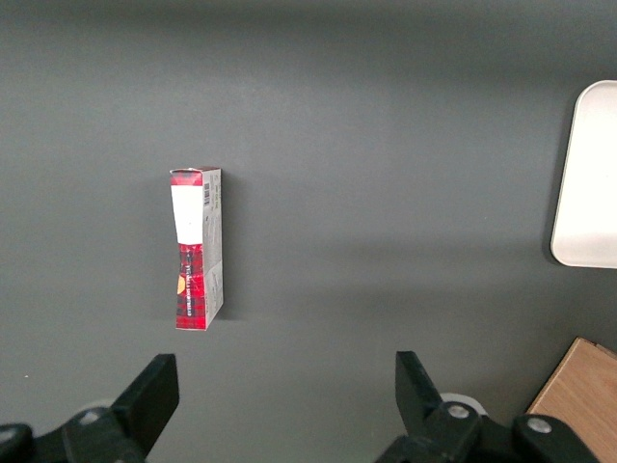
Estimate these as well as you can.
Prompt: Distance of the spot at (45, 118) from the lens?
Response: 20.2 in

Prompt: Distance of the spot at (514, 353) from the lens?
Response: 23.1 in

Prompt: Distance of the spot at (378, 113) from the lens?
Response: 20.2 in

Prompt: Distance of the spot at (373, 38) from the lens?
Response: 19.4 in

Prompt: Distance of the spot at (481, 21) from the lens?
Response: 19.2 in

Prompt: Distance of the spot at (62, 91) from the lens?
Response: 19.9 in

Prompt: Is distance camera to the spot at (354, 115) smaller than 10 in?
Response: No

